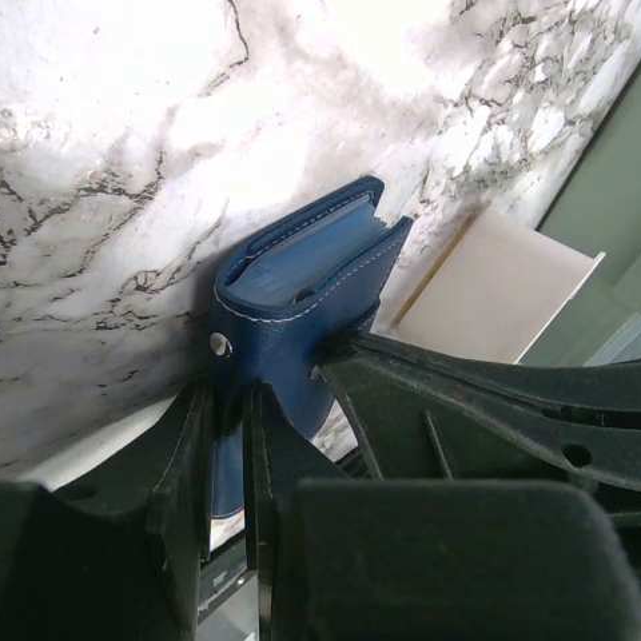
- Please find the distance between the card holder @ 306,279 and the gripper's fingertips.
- 4.1 cm
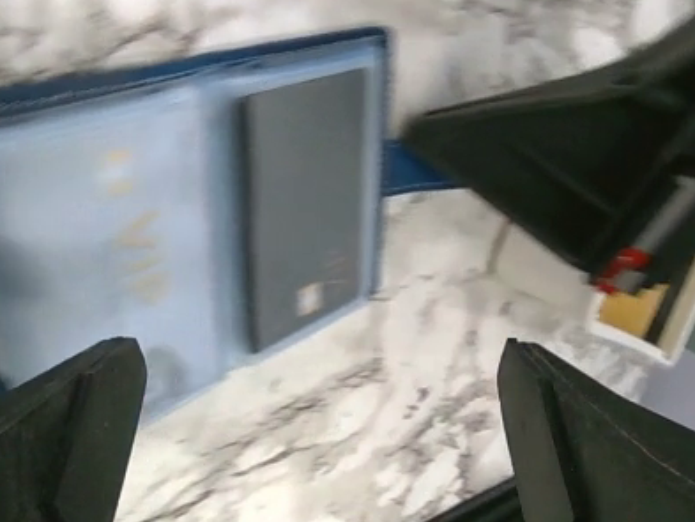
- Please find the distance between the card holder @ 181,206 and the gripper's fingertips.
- 6.3 cm
